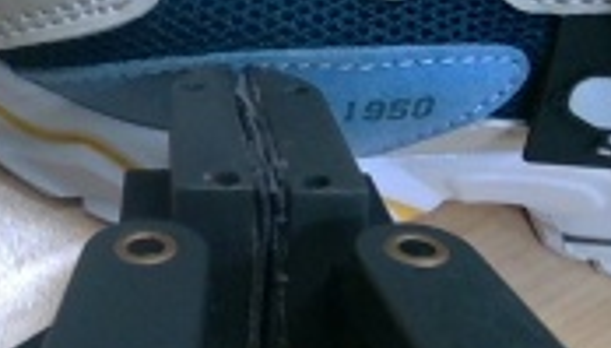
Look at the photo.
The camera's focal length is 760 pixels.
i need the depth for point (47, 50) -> 10.1 cm.
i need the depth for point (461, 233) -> 16.0 cm.
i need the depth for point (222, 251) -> 8.1 cm.
